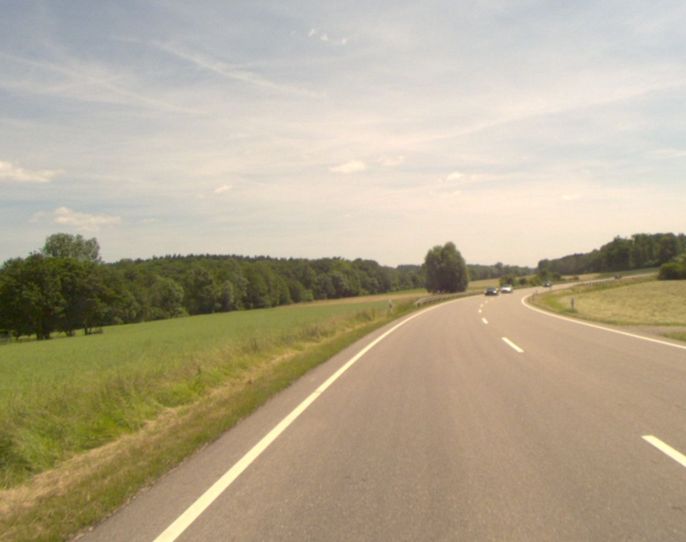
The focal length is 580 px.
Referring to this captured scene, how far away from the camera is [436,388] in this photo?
9.40 m

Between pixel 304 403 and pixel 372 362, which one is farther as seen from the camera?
pixel 372 362

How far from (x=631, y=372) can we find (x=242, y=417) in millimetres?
7063

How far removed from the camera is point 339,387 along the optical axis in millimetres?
9997

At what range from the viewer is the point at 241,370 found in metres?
14.1

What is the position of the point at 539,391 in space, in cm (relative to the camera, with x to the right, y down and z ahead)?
(317, 191, 877)

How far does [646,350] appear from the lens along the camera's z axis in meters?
13.2

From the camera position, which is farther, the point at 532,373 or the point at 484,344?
the point at 484,344

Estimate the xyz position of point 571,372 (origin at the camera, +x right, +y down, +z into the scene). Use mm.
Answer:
(4415, 1928, 10483)

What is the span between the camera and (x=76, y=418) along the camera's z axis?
8736 mm

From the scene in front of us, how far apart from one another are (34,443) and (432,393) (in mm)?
5402

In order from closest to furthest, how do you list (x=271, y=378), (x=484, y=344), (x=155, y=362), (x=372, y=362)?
(x=271, y=378)
(x=372, y=362)
(x=484, y=344)
(x=155, y=362)

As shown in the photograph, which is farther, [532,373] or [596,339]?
[596,339]

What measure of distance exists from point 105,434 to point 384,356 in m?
7.62

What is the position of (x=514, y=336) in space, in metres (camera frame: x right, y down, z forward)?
(5.84, 2.17, 18.66)

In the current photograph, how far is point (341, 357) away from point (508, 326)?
11079 mm

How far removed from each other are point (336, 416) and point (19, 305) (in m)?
88.4

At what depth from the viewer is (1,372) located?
21820mm

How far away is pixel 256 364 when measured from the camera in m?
14.7

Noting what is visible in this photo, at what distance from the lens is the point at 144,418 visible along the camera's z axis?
928cm

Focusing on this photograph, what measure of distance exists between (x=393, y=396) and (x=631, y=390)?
3.73 metres

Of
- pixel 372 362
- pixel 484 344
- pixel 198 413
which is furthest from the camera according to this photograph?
pixel 484 344

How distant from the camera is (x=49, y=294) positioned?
85.5 metres
